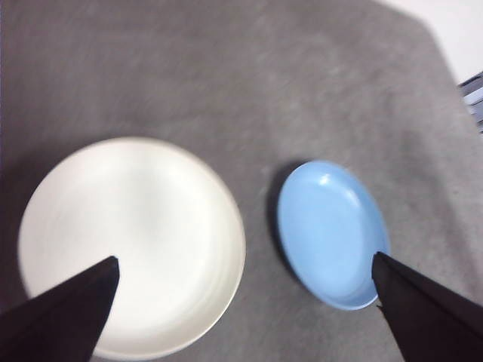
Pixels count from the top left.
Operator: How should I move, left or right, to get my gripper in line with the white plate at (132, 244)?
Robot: My answer: left.
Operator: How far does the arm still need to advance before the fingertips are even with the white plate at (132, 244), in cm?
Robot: Around 18.5 centimetres forward.
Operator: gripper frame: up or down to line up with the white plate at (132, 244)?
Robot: It's down.
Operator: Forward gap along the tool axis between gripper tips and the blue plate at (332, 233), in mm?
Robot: 316 millimetres forward.
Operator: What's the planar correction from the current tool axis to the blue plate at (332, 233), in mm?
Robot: Move the gripper 117 millimetres right and 164 millimetres down.
